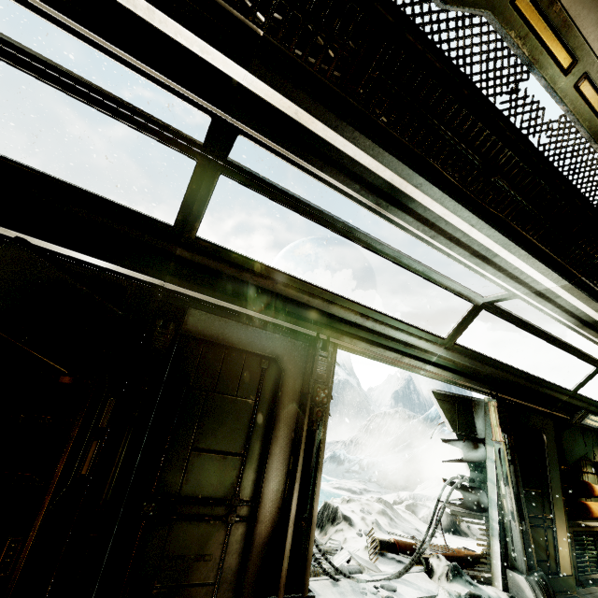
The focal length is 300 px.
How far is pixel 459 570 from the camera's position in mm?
4281

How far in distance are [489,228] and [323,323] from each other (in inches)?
72.5

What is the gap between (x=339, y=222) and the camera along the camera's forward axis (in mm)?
2857

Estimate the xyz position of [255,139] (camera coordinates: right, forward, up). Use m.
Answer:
(-0.31, 2.14, 1.14)

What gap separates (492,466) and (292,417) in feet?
12.4

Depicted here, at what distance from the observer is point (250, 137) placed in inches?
83.9

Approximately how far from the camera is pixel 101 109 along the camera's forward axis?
208 centimetres

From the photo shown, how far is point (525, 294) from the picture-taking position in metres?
3.50

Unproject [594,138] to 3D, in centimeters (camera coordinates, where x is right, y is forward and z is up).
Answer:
(218, 220, 118)

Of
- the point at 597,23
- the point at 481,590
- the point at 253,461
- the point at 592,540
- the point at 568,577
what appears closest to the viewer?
the point at 597,23

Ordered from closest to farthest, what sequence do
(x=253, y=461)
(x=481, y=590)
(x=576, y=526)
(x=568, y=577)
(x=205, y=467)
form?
(x=205, y=467) < (x=253, y=461) < (x=481, y=590) < (x=568, y=577) < (x=576, y=526)

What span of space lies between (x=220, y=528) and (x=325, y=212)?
2.97 metres

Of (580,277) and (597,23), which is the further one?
(580,277)

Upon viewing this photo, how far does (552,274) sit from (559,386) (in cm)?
364

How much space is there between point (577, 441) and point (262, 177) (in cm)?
793

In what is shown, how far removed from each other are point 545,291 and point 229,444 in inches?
148

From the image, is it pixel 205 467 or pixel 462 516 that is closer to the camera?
pixel 205 467

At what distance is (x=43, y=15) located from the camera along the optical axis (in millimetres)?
1629

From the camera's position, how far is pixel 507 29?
1724 millimetres

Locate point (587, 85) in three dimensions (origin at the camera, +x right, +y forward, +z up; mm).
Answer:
(1904, 1975, 1410)

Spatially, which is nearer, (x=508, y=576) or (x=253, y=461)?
(x=253, y=461)

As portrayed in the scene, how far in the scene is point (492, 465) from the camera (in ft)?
15.6

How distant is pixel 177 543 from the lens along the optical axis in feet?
8.05
